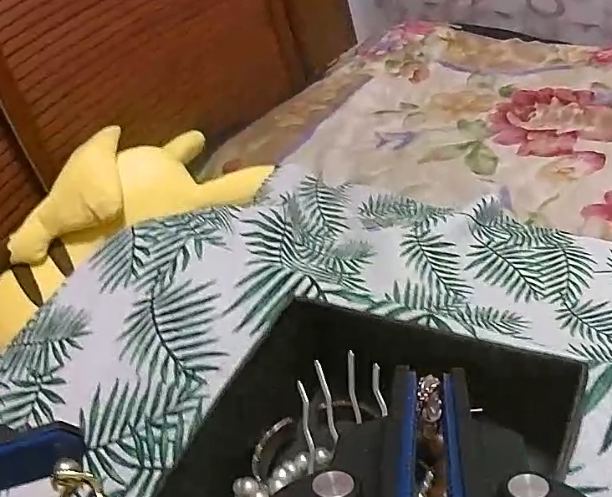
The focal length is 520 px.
| true distance the spot at (344,357) to the spot at (354,489) | 141 mm |
| farther of the spot at (534,52) and the spot at (53,95) | the spot at (534,52) |
| more distant of the spot at (354,489) / the spot at (555,133) | the spot at (555,133) |
| the spot at (473,221) range from camera | 661 mm |
| the spot at (579,258) camera distance | 585 mm |
